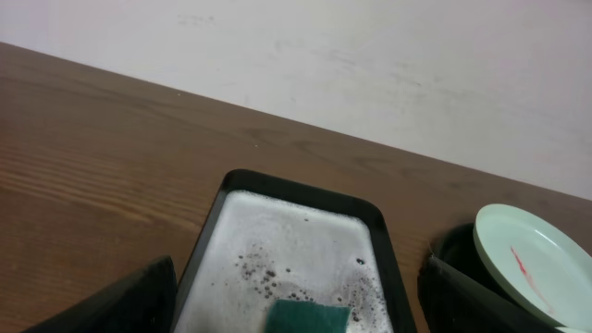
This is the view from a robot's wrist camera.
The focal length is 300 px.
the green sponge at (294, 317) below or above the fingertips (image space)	below
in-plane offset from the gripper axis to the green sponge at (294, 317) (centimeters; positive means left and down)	(0.2, 12.8)
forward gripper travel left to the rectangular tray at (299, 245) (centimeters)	17.3
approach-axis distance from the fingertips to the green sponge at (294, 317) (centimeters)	8.1
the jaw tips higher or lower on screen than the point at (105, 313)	higher
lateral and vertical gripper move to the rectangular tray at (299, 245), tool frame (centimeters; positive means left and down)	(-0.2, 13.7)
